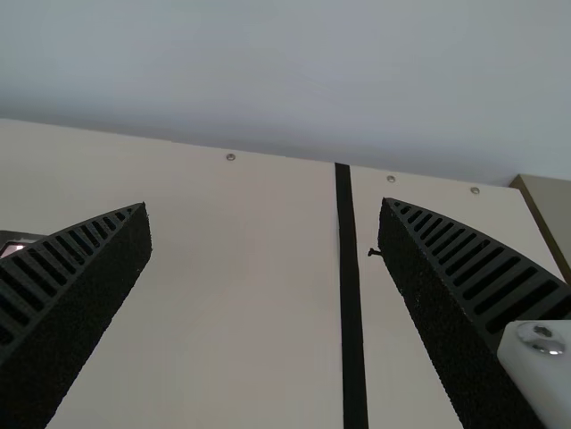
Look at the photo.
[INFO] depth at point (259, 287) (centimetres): 41
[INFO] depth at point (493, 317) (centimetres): 7
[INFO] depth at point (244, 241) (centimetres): 45
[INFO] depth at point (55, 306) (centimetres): 7
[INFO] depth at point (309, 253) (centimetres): 45
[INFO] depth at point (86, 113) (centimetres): 56
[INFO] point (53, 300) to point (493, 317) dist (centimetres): 9
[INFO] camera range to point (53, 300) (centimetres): 7
